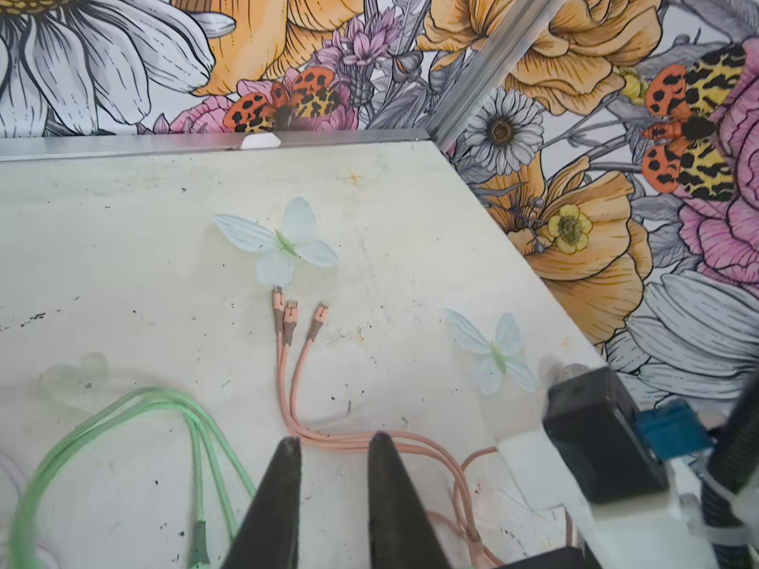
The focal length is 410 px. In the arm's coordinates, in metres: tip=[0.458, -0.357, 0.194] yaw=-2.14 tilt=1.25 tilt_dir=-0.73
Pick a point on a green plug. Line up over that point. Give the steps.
Green plug: pixel (197, 565)
Going straight down, the gripper lands at: (183, 558)
Error right in the image ≈ 0.008 m
Error up in the image ≈ -0.003 m
Image right, in the arm's axes = (cos(yaw), sin(yaw)) = (cos(-2.14), sin(-2.14)) = (-0.539, -0.842)
Image up, in the arm's axes = (-sin(yaw), cos(yaw)) = (0.842, -0.539)
Move = error right × image right + error up × image up = 0.008 × (-0.539, -0.842) + (-0.003) × (0.842, -0.539) = (-0.007, -0.005) m
Goal = tip + move = (0.458, -0.357) + (-0.007, -0.005) = (0.451, -0.362) m
Length of the move = √((-0.007)² + (-0.005)²) = 0.009 m
Already lined up (within 0.02 m)? 0.009 < 0.02, so yes
